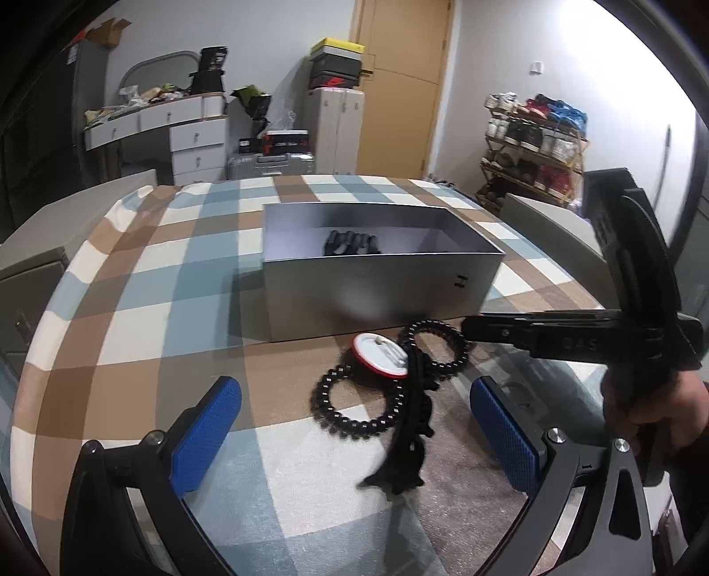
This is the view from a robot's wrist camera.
Input: Would the surface at column 241, row 246 be more than 0.4 feet from the camera in this shot?
Output: Yes.
Input: Would the surface at column 393, row 123 be more than 3 feet from the camera in this shot?
Output: Yes.
Input: Would the surface at column 521, row 363 be more than 1.1 feet from the camera in this shot?
Output: No.
